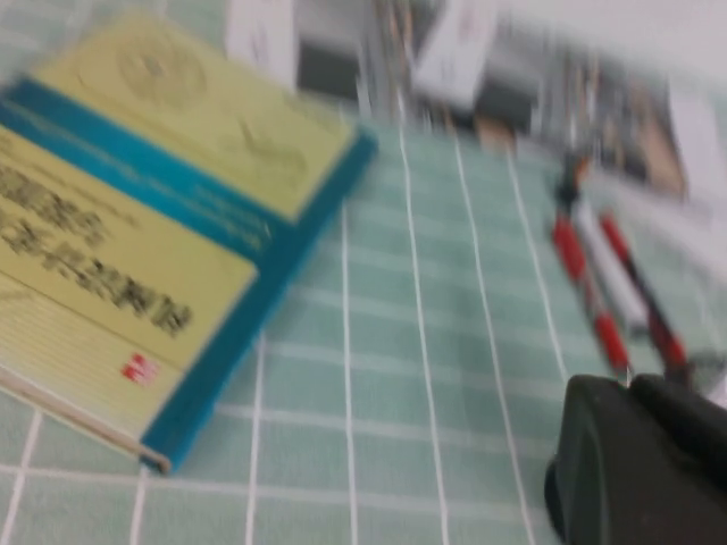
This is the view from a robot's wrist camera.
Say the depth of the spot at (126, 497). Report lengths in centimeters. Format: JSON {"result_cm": 29.2}
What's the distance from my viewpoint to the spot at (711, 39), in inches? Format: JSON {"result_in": 29.2}
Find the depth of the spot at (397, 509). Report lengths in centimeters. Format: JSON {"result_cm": 32.8}
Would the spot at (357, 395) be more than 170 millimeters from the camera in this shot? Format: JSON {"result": true}
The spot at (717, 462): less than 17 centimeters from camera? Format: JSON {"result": true}
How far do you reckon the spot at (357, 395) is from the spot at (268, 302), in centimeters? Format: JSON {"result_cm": 6.7}
